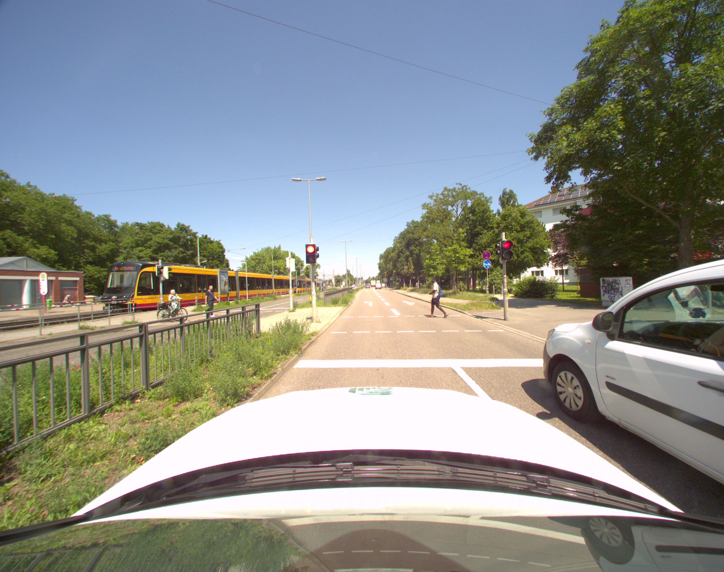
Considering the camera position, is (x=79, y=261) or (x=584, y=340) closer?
(x=584, y=340)

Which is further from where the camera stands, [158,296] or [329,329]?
[158,296]

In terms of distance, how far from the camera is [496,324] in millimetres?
9734

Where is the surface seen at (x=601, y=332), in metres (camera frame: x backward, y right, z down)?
(-2.66, 2.29, 0.46)

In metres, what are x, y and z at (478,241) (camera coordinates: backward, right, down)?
(-38.63, 15.83, -6.00)

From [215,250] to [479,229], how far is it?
61.3 metres

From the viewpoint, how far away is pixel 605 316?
8.29ft

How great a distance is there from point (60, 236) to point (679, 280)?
251 ft

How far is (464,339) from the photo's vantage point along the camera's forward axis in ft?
23.6

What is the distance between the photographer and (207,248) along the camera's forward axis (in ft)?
220

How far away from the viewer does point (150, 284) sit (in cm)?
1812

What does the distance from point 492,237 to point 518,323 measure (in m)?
29.4

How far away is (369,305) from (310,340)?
38.8 ft

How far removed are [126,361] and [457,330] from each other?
26.5 ft

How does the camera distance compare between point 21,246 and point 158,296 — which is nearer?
point 158,296

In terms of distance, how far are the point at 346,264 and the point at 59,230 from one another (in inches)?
2101

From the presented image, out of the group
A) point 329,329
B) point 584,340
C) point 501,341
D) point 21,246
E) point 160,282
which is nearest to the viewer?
point 584,340

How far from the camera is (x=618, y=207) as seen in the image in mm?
13468

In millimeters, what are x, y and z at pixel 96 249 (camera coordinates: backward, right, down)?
(-63337, -63166, -8044)

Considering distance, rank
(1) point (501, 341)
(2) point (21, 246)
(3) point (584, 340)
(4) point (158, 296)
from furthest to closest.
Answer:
(2) point (21, 246), (4) point (158, 296), (1) point (501, 341), (3) point (584, 340)

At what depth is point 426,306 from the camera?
58.5 ft

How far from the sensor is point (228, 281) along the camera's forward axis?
23.1 metres

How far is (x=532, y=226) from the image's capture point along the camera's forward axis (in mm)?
30170
